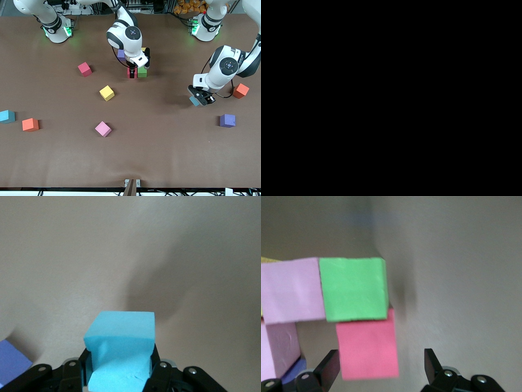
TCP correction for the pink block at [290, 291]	0.087 m to the left, 0.064 m up
